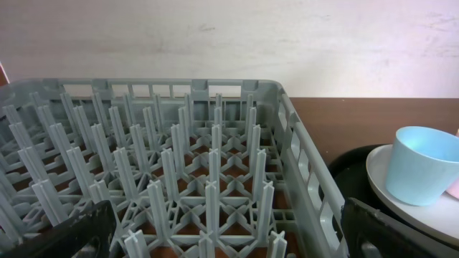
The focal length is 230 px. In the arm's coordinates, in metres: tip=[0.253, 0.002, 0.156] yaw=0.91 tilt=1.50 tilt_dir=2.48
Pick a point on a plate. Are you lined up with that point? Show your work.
Plate: at (434, 218)
Where the gripper would land if it went straight down: below the image
Offset right in the image: about 0.259 m
Offset up in the image: about 0.128 m
Image right, in the arm's axes = (cos(yaw), sin(yaw)) = (cos(0.91), sin(0.91)) = (0.614, 0.790)
Image up, in the arm's axes = (-sin(yaw), cos(yaw)) = (-0.790, 0.614)
Move = offset right * image right + offset up * image up = 0.259 * (0.614, 0.790) + 0.128 * (-0.790, 0.614) = (0.058, 0.283) m
Goal = tip + move = (0.253, 0.002) + (0.058, 0.283) = (0.311, 0.285) m
Distance to move = sqrt(0.058^2 + 0.283^2) = 0.289 m
Lined up (within 0.02 m)? 0.289 >= 0.02, so no
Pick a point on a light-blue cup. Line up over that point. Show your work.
Light-blue cup: at (423, 169)
Where the gripper would land if it went straight down: below the image
Offset right in the image: about 0.228 m
Offset up in the image: about 0.144 m
Image right, in the arm's axes = (cos(yaw), sin(yaw)) = (cos(0.91), sin(0.91)) = (0.614, 0.790)
Image up, in the arm's axes = (-sin(yaw), cos(yaw)) = (-0.790, 0.614)
Move = offset right * image right + offset up * image up = 0.228 * (0.614, 0.790) + 0.144 * (-0.790, 0.614) = (0.026, 0.269) m
Goal = tip + move = (0.253, 0.002) + (0.026, 0.269) = (0.279, 0.271) m
Distance to move = sqrt(0.026^2 + 0.269^2) = 0.270 m
Already lined up (within 0.02 m)? 0.270 >= 0.02, so no
